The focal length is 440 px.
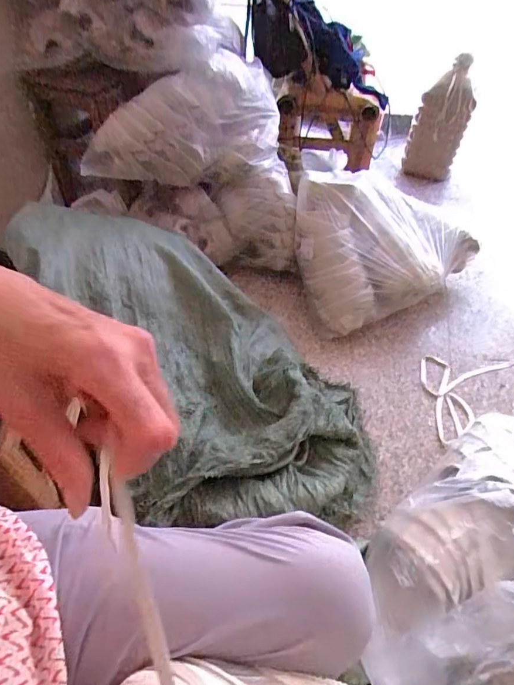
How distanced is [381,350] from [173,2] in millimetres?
834

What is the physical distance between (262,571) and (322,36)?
128.3cm

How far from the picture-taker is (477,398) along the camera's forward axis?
1.005 m

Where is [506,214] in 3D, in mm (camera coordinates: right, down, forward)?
(957, -490, 1674)

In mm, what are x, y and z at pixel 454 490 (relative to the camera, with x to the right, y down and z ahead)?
(304, 228, 677)

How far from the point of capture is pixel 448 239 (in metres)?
1.151

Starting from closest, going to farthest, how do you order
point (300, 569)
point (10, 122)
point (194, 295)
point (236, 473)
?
point (300, 569) → point (236, 473) → point (194, 295) → point (10, 122)

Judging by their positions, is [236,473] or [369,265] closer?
[236,473]

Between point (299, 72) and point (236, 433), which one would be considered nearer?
point (236, 433)

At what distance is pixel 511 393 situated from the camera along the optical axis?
101.3 cm

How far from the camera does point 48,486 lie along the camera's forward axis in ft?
1.843

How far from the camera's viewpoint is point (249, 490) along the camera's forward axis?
0.785 m

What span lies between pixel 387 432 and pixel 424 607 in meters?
0.374

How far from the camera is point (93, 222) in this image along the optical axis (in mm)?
886

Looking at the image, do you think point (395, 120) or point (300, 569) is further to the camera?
point (395, 120)

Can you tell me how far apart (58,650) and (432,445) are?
791 millimetres

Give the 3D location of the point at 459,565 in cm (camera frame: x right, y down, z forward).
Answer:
(28.8, 31.5, 62.4)

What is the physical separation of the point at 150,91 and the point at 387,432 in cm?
83.6

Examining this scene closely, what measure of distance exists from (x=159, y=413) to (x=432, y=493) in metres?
0.620

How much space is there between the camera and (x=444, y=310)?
1188 millimetres

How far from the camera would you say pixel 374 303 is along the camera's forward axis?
104.3 cm

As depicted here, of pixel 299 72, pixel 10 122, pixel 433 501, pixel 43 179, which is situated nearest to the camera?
pixel 433 501

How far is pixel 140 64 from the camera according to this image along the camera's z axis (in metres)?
0.938
